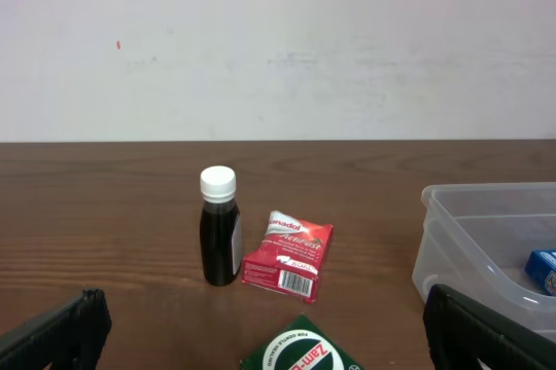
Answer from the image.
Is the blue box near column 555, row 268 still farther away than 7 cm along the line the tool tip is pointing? yes
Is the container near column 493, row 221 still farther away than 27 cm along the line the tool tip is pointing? no
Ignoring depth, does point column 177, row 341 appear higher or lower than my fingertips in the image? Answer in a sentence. In the image, point column 177, row 341 appears lower than the fingertips.
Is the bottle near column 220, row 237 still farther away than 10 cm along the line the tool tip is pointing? yes
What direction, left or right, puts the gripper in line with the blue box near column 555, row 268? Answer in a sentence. With respect to the fingers, the blue box near column 555, row 268 is located on the right.
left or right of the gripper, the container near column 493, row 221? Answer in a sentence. To bring the tool in line with the container near column 493, row 221, nudge it right.
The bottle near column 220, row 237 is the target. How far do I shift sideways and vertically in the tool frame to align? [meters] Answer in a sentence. The sideways and vertical offset from the gripper's axis to the bottle near column 220, row 237 is 0.032 m left and 0.097 m down.
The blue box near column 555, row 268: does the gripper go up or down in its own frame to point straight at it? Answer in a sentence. To aim directly at the blue box near column 555, row 268, the end effector must shift, in its own frame, down.
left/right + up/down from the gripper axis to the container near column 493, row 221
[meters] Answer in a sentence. To line the gripper up with the container near column 493, row 221 in its own frame, it should move 0.225 m right and 0.098 m down.
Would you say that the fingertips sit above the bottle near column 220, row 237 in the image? No.
